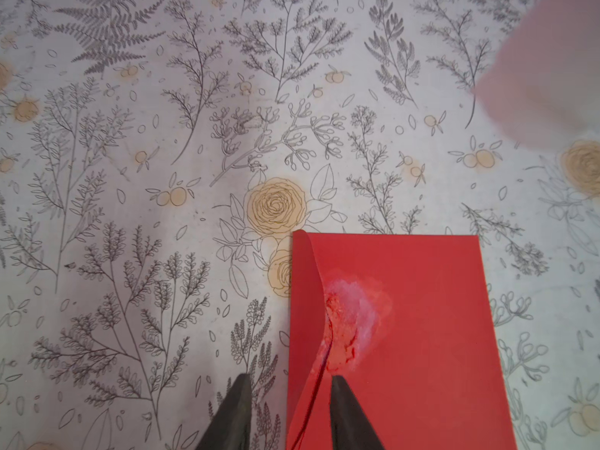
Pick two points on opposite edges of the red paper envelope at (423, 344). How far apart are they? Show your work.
Actual size ≈ 10.6 cm
Opposite edges: (289, 344), (496, 344)
Apparent size = 496 − 289 = 207 px
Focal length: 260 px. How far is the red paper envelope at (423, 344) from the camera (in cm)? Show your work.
Distance = focal length × actual size ÷ apparent size = 260 × 10.6 ÷ 207 = 13.3 cm
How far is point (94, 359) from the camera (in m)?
0.137
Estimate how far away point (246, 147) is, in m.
0.170
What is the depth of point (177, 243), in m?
0.153
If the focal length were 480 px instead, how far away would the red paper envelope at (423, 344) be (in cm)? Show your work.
Distance = focal length × actual size ÷ apparent size = 480 × 10.6 ÷ 207 = 24.6 cm
